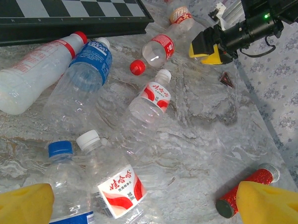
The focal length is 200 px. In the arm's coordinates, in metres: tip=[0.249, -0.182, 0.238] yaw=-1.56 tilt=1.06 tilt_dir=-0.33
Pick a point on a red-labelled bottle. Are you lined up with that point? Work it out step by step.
Red-labelled bottle: pixel (116, 187)
Going straight down, the gripper lands at: (68, 214)
Offset right in the image ≈ 0.053 m
Offset up in the image ≈ 0.033 m
Image right, in the arm's axes = (cos(yaw), sin(yaw)) = (cos(-1.56), sin(-1.56)) = (0.011, -1.000)
Image up, in the arm's axes = (-sin(yaw), cos(yaw)) = (1.000, 0.011)
Move = offset right · image right + offset up · image up = 0.053 · (0.011, -1.000) + 0.033 · (1.000, 0.011) = (0.034, -0.053) m
Goal = tip + move = (0.249, -0.182) + (0.034, -0.053) = (0.283, -0.235) m
Distance to move = √(0.034² + (-0.053)²) = 0.063 m
Lined up (within 0.02 m)? 0.063 ≥ 0.02, so no
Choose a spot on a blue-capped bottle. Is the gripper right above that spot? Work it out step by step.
Blue-capped bottle: pixel (65, 199)
Going straight down, the gripper lands at: (68, 214)
Offset right in the image ≈ -0.004 m
Offset up in the image ≈ 0.017 m
Image right, in the arm's axes = (cos(yaw), sin(yaw)) = (cos(-1.56), sin(-1.56)) = (0.011, -1.000)
Image up, in the arm's axes = (-sin(yaw), cos(yaw)) = (1.000, 0.011)
Move = offset right · image right + offset up · image up = -0.004 · (0.011, -1.000) + 0.017 · (1.000, 0.011) = (0.017, 0.004) m
Goal = tip + move = (0.249, -0.182) + (0.017, 0.004) = (0.266, -0.178) m
Distance to move = √(0.017² + 0.004²) = 0.017 m
Lined up (within 0.02 m)? 0.017 < 0.02, so yes
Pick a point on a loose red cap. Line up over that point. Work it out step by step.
Loose red cap: pixel (138, 67)
Going straight down, the gripper lands at: (68, 214)
Offset right in the image ≈ 0.089 m
Offset up in the image ≈ 0.273 m
Image right, in the arm's axes = (cos(yaw), sin(yaw)) = (cos(-1.56), sin(-1.56)) = (0.011, -1.000)
Image up, in the arm's axes = (-sin(yaw), cos(yaw)) = (1.000, 0.011)
Move = offset right · image right + offset up · image up = 0.089 · (0.011, -1.000) + 0.273 · (1.000, 0.011) = (0.274, -0.086) m
Goal = tip + move = (0.249, -0.182) + (0.274, -0.086) = (0.523, -0.268) m
Distance to move = √(0.274² + (-0.086)²) = 0.287 m
Lined up before the move (within 0.02 m)? 0.287 ≥ 0.02, so no
